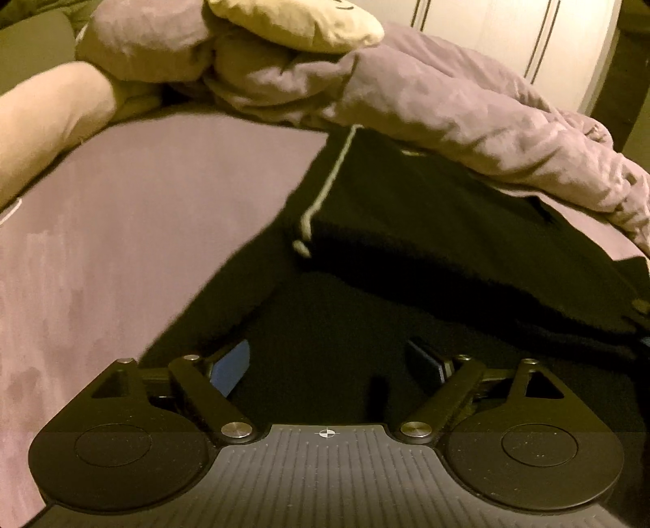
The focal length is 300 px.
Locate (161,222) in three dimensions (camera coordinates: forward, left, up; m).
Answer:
(0.236, 0.142, 0.040)

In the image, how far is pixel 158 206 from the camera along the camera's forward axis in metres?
0.25

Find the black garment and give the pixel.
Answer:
[426, 243]

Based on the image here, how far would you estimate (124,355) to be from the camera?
0.15 meters

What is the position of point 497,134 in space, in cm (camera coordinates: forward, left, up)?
(38.9, -27.2, 21.1)

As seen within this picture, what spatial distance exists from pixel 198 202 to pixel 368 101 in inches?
10.87

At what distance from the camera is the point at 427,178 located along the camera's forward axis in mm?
333

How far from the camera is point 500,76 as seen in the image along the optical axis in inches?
22.58

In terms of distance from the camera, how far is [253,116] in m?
0.43

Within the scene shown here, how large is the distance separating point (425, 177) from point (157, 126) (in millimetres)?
385

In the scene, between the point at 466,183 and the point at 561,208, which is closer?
the point at 466,183

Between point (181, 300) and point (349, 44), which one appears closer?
point (181, 300)

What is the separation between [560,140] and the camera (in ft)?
1.25

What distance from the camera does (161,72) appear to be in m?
0.34

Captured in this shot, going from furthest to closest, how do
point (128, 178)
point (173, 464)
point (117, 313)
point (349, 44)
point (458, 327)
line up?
point (349, 44) > point (128, 178) > point (458, 327) > point (117, 313) > point (173, 464)

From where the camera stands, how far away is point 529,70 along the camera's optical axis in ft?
4.26

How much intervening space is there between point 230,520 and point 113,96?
524 millimetres

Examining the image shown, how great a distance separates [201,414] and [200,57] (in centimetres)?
49.1
